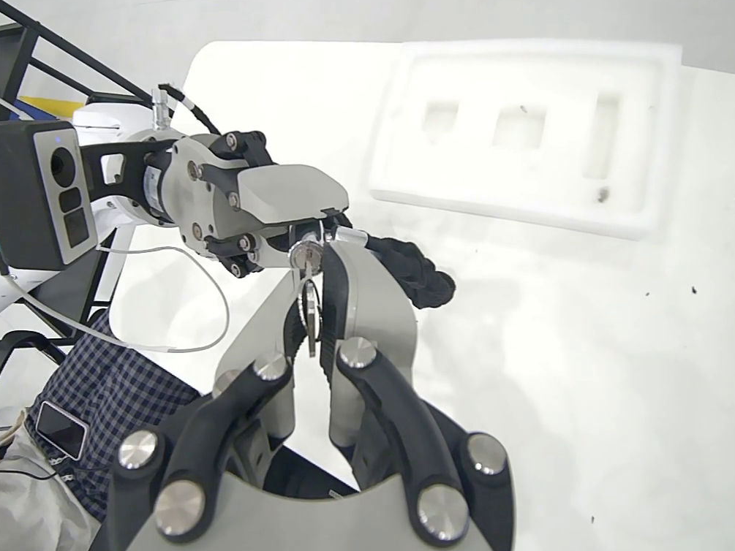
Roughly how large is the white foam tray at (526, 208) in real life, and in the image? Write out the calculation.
Actual size: about 31.6 cm
Edges: (387, 107), (669, 144)
Size in pixels = sqrt((669 - 387)^2 + (144 - 107)^2) = 284 px
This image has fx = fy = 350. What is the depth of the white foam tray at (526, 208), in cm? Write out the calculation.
Distance = focal length * actual size / size in pixels = 350 * 31.6 / 284 = 38.9 cm
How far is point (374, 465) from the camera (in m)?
0.08
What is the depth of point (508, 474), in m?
0.07
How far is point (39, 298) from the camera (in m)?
1.13
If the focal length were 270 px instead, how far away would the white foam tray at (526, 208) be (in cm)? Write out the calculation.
Distance = focal length * actual size / size in pixels = 270 * 31.6 / 284 = 30.0 cm
